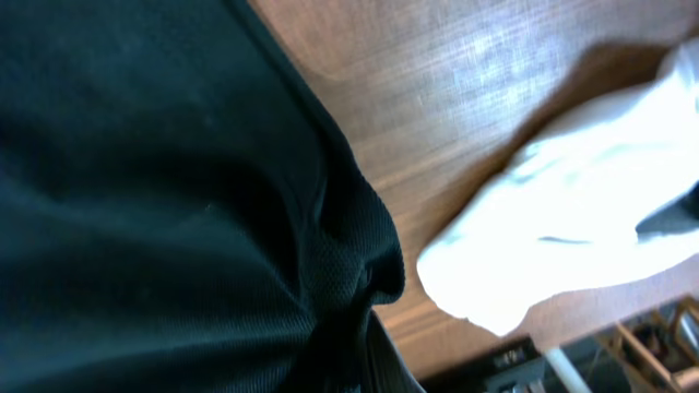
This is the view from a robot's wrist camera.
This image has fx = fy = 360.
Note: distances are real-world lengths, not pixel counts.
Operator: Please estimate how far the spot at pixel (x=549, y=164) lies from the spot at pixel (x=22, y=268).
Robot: Straight line: 7.9 in.
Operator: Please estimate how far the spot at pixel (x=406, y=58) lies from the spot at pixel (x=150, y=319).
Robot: Straight line: 5.7 in.
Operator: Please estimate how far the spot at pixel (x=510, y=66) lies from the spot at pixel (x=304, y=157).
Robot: Straight line: 3.1 in.
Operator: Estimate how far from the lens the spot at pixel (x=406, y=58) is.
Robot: Around 4.4 in.
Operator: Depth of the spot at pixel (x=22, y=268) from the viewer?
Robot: The depth is 4.9 in.
